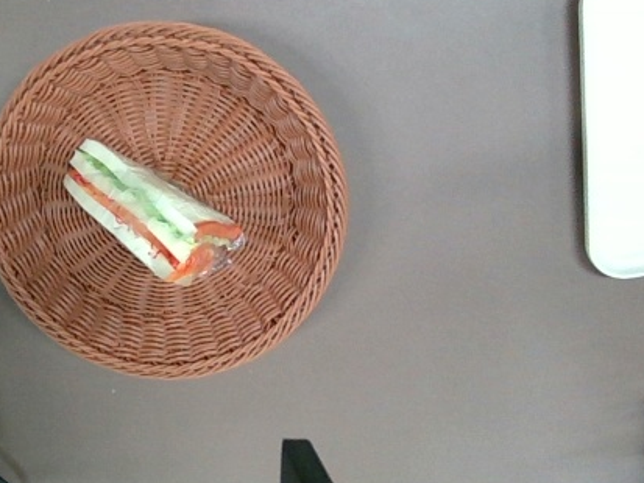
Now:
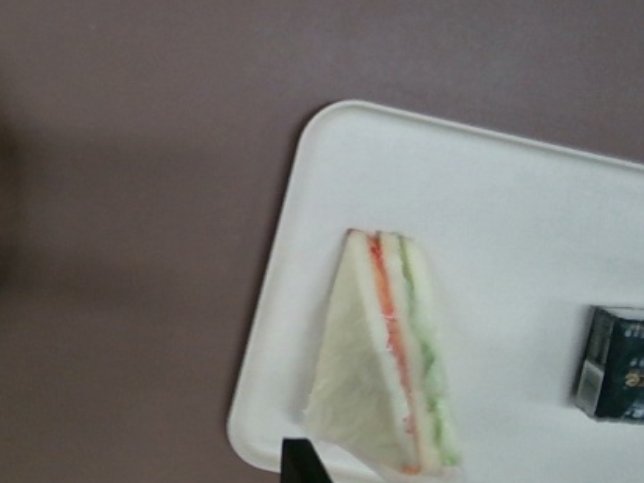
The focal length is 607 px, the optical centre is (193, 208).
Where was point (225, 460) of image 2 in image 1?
[588, 285]
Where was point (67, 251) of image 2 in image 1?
[414, 170]
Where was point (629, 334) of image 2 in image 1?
out of view
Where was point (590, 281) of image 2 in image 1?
out of view
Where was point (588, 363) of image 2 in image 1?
out of view
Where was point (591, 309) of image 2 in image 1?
out of view
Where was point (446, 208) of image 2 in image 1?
out of view
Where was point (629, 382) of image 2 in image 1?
out of view
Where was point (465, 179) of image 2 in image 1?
out of view
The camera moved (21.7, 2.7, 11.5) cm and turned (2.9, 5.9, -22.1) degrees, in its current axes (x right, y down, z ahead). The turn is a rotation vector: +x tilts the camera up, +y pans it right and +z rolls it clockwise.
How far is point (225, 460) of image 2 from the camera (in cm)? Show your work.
Same point in image 1: (588, 285)
Lens distortion: small
Without the rotation = (588, 285) rotated by (-2.9, -5.9, 22.1) degrees = (450, 437)
Shift in x = 450 − 225 = 225 px
Pixels from centre = 450 − 193 = 257 px
Depth = (focal length × move right − pixels from centre × move ahead) ÷ shift = (607 × 21.7 − 257 × 11.5) ÷ 225 = (13171.9 − 2955.5) ÷ 225 = 10216.4 ÷ 225 = 45.4 cm
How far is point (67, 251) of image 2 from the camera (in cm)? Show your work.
Same point in image 1: (414, 170)
Lens distortion: small
Without the rotation = (414, 170) rotated by (-2.9, -5.9, 22.1) degrees = (340, 272)
Shift in x = 340 − 67 = 273 px
Pixels from centre = 340 − 193 = 147 px
Depth = (focal length × move right − pixels from centre × move ahead) ÷ shift = (607 × 21.7 − 147 × 11.5) ÷ 273 = (13171.9 − 1690.5) ÷ 273 = 11481.4 ÷ 273 = 42.1 cm
